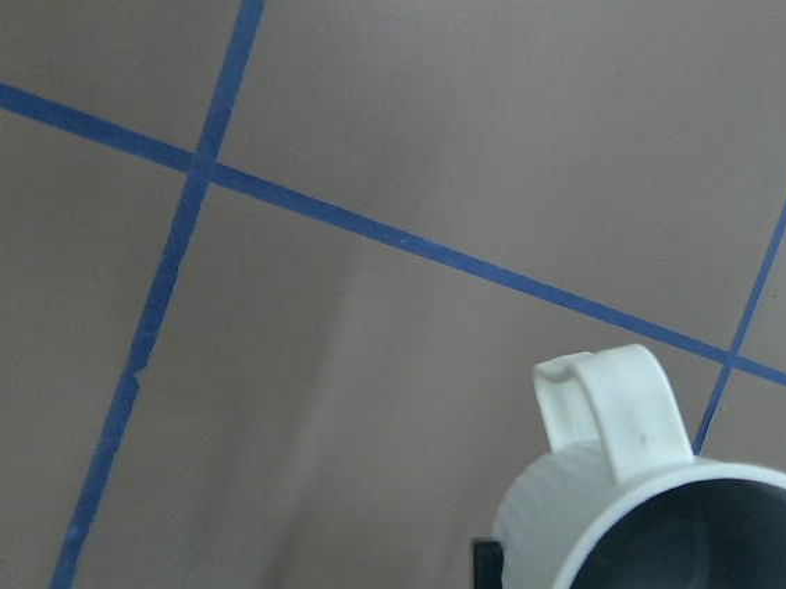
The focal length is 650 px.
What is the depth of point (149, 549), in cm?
32.5
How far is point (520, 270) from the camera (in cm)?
39.0
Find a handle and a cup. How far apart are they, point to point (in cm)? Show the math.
Handle: pixel (610, 397), depth ≈ 15.2 cm
Cup: pixel (626, 532), depth ≈ 20.6 cm
Difference in the image plane ≈ 5.4 cm
Depth difference = 20.6 - 15.2 = 5.4 cm
Straight-line distance = √(difference in the image plane² + depth difference²) = √(5.4² + 5.4²) = 7.6 cm
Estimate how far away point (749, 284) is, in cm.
47.8
